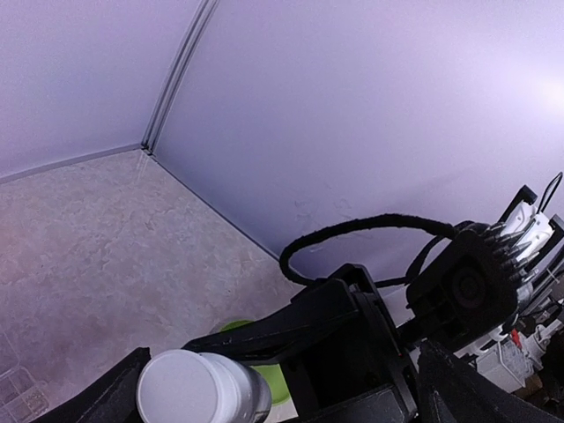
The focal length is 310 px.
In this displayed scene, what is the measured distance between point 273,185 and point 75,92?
494 mm

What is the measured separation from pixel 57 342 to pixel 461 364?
0.428m

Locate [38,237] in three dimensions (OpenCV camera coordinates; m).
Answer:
(-0.396, 0.041, 0.395)

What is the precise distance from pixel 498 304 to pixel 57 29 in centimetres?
64.1

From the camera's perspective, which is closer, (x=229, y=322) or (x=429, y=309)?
(x=429, y=309)

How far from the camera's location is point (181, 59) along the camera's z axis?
69.7 cm

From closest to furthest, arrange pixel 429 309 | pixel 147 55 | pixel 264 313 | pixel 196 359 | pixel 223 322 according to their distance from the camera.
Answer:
1. pixel 196 359
2. pixel 429 309
3. pixel 223 322
4. pixel 264 313
5. pixel 147 55

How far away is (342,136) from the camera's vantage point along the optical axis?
636 mm

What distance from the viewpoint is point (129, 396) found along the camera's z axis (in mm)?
73

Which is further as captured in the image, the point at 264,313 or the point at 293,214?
the point at 293,214

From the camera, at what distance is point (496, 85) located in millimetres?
477

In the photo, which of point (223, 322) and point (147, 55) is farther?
point (147, 55)

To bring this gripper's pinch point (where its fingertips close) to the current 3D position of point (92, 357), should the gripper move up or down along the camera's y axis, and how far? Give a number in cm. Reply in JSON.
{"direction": "down", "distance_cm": 13.5}

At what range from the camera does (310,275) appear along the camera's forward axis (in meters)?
0.766

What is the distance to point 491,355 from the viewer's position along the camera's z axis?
66.9cm

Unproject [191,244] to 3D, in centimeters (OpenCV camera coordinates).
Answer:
(-17.8, 6.4, 58.8)

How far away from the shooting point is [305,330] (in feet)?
0.401

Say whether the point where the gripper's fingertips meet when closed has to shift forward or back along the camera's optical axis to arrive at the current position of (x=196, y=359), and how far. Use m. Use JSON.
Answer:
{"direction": "back", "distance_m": 0.017}

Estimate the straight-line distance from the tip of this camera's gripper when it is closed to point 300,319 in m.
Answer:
0.032

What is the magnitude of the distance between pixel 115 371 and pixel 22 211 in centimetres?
52.1

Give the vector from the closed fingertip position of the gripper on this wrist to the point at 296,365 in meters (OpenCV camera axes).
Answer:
(0.006, 0.034, 0.063)

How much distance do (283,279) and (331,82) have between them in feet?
1.403

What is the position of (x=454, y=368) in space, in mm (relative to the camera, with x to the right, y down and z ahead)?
(48, 44, 71)

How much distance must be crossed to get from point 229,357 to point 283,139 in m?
0.617

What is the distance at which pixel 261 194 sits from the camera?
2.466ft

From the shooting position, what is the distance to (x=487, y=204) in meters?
0.554

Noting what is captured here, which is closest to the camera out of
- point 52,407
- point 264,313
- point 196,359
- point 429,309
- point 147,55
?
point 196,359
